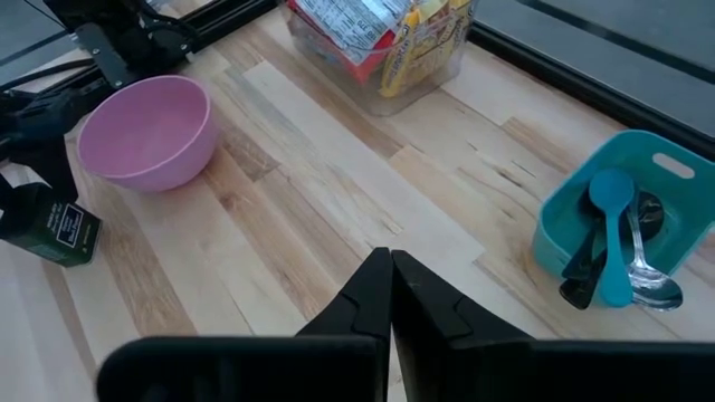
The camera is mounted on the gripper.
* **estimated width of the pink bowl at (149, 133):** 14.8 cm
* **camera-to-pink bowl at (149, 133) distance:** 45.3 cm
